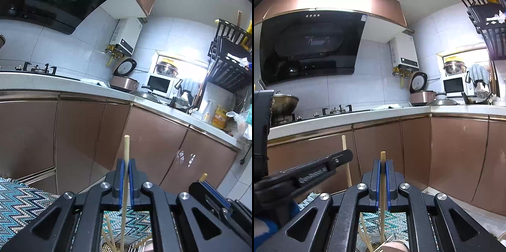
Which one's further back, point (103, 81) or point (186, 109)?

Point (103, 81)

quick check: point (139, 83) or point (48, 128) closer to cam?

Point (48, 128)

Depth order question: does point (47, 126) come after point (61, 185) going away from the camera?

No

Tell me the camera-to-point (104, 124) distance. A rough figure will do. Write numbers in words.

Sixty-nine centimetres

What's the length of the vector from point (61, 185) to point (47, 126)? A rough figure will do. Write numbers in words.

Thirty-six centimetres

